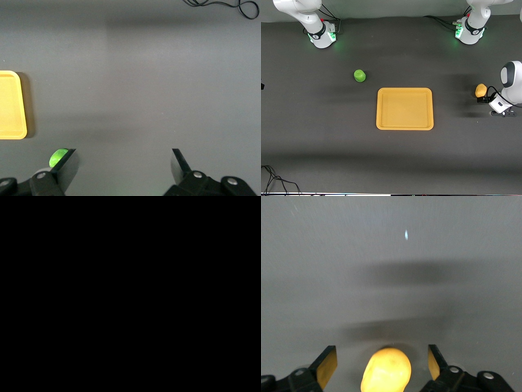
which is nearer, the spot at pixel (375, 219) or the spot at pixel (414, 304)
Tell me briefly. -> Should be the spot at pixel (375, 219).
depth from camera for the spot at pixel (460, 360)
Use m. Tell me briefly. -> Around 0.250 m.
Is the spot at pixel (460, 384) nearer the camera than the spot at pixel (356, 265), or is it the reverse? Tell me briefly. -> Looks like the spot at pixel (460, 384).
So how far away from us is the potato near (385, 371) in this picture? Use m. Tell me briefly. -> 0.207 m.
Find the depth of the spot at pixel (366, 320). Use m. Tell me briefly. -> 0.223 m, roughly.
Distance of the spot at pixel (407, 292) from the lens? Use m. Answer in a sentence. -> It's roughly 0.210 m from the lens.
